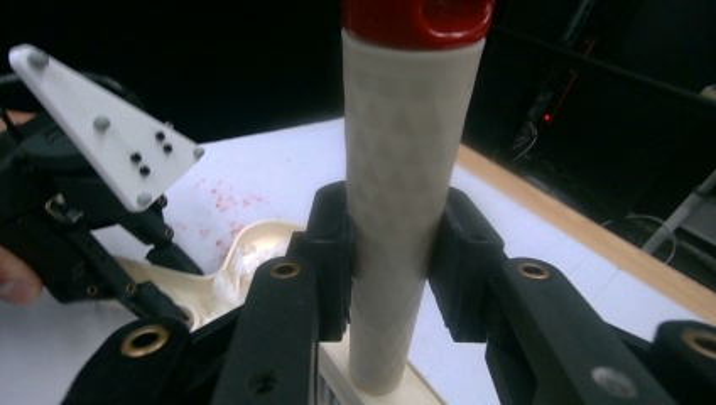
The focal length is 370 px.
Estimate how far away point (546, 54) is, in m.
1.008
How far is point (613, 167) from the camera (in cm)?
157.4
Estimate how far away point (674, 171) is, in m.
1.356
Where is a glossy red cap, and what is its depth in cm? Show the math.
Position in the image: (406, 24)
Edges: (343, 24), (488, 24)
Size in pixels = 488 - 343 = 145 px
True size ≈ 2.3 cm
Distance = focal length · true size / size in pixels = 370 · 2.3 / 145 = 5.9 cm
